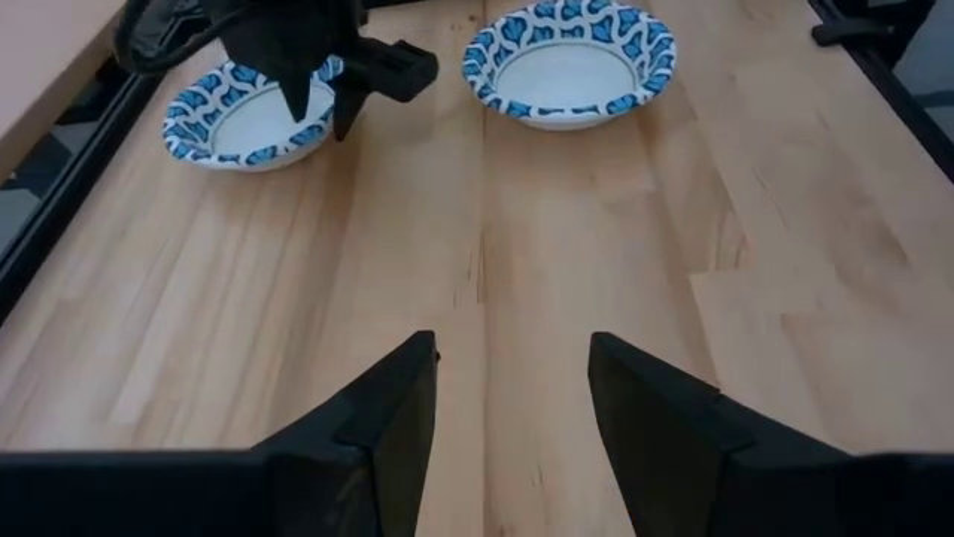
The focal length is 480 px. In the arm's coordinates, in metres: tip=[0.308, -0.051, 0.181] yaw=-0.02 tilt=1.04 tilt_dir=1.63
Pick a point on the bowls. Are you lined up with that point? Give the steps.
Bowls: pixel (567, 75)
Going straight down, the gripper lands at: (545, 532)
Gap right in the image: about 0.053 m
Gap up in the image: about 0.387 m
Image right, in the arm's axes = (cos(yaw), sin(yaw)) = (cos(-0.02), sin(-0.02)) = (1.000, -0.020)
Image up, in the arm's axes = (-sin(yaw), cos(yaw)) = (0.020, 1.000)
Move = gap right * image right + gap up * image up = 0.053 * (1.000, -0.020) + 0.387 * (0.020, 1.000) = (0.061, 0.386) m
New position = tip + move = (0.308, -0.051) + (0.061, 0.386) = (0.369, 0.335) m
Distance to move = sqrt(0.061^2 + 0.386^2) = 0.391 m
Lined up (within 0.02 m)? 0.391 >= 0.02, so no
